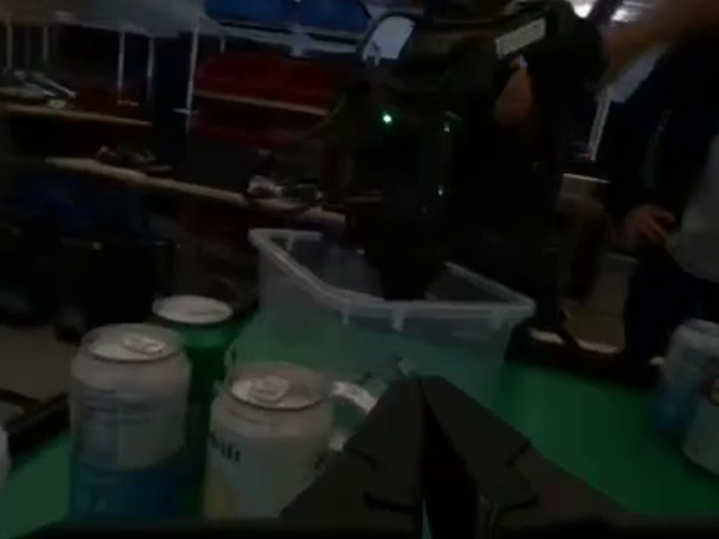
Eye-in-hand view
Distance from the fingertips to the silver-topped soda can at pixel (270,418): 16.6 cm.
To line up with the green Sprite can at pixel (199,317), the gripper must shift left.
Judging by eye, the green Sprite can at pixel (199,317) is 36.7 cm from the camera.
